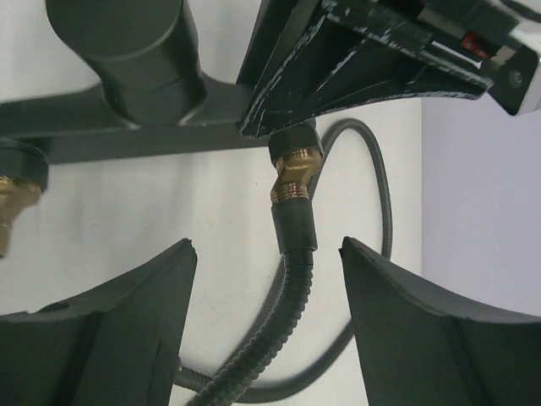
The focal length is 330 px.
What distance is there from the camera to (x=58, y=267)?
0.206 meters

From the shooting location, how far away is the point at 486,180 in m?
0.559

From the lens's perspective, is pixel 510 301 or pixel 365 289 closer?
pixel 365 289

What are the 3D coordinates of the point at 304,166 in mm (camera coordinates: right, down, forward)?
(17, -21, 167)

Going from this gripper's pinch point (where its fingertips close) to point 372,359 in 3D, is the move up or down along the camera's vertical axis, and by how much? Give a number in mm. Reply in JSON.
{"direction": "down", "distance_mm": 30}

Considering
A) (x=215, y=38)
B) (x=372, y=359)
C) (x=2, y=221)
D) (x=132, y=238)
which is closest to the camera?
(x=372, y=359)

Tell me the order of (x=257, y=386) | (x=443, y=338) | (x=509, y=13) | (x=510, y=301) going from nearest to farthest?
(x=443, y=338) → (x=509, y=13) → (x=257, y=386) → (x=510, y=301)

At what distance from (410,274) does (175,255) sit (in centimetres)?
8.0

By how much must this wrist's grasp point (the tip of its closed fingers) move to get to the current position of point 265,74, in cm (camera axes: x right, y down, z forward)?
(-0.1, -7.8, 0.1)

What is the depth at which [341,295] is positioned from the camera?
16.89 inches

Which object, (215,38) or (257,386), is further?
(257,386)

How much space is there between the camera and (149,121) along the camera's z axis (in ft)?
0.564

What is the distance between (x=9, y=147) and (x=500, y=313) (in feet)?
0.683

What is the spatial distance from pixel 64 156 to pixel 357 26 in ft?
0.534

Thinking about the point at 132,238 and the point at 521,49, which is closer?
the point at 521,49

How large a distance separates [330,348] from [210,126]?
0.335m

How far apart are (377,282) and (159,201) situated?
196 mm

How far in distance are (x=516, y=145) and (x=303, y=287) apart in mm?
556

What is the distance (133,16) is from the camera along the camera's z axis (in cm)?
11.7

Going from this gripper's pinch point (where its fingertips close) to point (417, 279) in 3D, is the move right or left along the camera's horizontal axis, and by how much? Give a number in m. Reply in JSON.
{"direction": "right", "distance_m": 0.045}

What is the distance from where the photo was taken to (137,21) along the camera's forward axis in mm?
118

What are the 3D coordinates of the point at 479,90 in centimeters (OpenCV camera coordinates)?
(9.9, -5.6, 15.6)

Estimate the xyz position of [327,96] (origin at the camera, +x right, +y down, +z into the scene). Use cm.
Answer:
(2.7, -5.3, 15.8)

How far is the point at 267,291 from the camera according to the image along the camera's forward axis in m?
0.332

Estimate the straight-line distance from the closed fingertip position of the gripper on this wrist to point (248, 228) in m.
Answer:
0.167

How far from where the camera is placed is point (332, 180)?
1.358 feet

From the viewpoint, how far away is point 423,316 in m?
0.069
